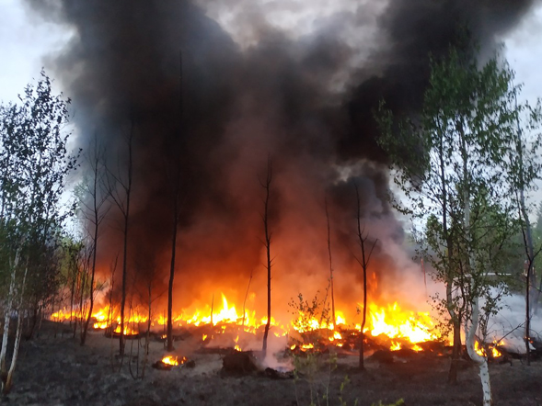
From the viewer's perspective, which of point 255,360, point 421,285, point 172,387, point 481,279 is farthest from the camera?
point 421,285

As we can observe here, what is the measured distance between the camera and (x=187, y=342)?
26.3 metres

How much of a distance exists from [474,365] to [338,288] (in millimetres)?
13662

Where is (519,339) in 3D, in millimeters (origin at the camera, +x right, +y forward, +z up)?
(15669, 25430, -8659)

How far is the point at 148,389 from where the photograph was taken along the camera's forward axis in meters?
15.1

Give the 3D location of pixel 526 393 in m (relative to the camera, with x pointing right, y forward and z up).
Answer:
(9.28, 14.65, -6.96)

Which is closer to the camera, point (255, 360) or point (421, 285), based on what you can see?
point (255, 360)

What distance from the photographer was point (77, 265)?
32.2 m

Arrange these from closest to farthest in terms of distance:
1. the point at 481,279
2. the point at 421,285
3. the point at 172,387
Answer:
the point at 481,279 < the point at 172,387 < the point at 421,285

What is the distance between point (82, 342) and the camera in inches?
939

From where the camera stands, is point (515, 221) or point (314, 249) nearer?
point (515, 221)

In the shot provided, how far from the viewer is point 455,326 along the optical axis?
39.3 feet

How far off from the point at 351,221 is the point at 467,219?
921 inches

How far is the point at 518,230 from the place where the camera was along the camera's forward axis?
40.0 feet

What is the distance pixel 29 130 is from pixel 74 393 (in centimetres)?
991

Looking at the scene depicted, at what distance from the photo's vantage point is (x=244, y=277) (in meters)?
34.3

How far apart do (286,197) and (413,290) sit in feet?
43.6

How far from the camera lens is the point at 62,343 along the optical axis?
78.0ft

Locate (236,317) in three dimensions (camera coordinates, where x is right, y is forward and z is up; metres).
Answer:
(-2.90, 32.38, -9.66)

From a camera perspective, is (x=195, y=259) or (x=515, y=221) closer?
(x=515, y=221)

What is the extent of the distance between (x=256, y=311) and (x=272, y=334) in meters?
4.96

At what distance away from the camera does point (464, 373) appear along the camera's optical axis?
18.9m

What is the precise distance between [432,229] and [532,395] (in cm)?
763
